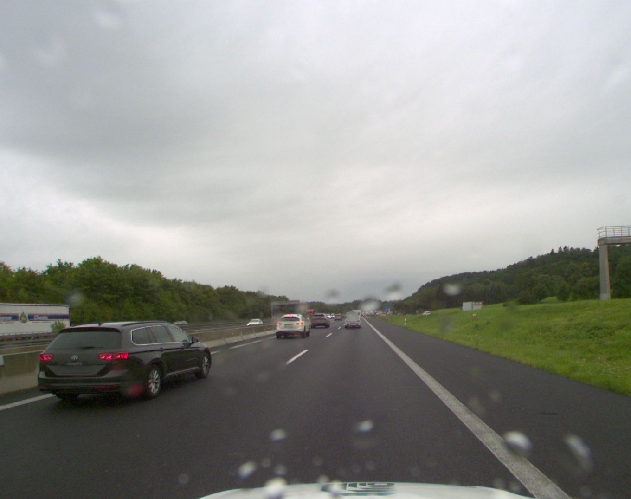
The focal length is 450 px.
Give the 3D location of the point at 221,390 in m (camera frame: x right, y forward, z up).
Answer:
(-1.90, 9.12, -2.87)

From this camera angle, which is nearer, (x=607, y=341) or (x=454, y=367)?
(x=454, y=367)

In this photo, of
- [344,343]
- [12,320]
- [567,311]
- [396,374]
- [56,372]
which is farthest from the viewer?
[12,320]

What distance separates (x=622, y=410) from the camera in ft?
20.2

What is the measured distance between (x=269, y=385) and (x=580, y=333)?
14509 mm

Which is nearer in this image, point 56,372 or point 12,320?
point 56,372

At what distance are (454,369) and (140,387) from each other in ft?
24.5

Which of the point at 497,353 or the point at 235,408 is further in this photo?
the point at 497,353

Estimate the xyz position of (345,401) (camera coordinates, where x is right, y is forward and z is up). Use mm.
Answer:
(544, 7533, -2618)

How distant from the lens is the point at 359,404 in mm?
7219

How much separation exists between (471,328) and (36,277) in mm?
71440

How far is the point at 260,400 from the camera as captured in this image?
7829mm

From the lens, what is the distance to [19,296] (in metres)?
69.7

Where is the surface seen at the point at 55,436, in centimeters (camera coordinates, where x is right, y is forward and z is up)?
(-371, 651, -267)

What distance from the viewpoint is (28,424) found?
6602mm

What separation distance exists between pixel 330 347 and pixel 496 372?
10.5 m

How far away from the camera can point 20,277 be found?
76370mm

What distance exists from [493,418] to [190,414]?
461cm

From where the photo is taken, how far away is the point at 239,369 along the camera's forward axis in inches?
502

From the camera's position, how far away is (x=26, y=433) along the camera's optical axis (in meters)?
6.44

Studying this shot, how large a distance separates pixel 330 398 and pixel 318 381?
6.77 ft

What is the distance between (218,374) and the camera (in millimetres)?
11705

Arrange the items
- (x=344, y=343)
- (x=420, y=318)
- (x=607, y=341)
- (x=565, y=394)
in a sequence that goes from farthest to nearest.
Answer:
(x=420, y=318) > (x=344, y=343) > (x=607, y=341) > (x=565, y=394)
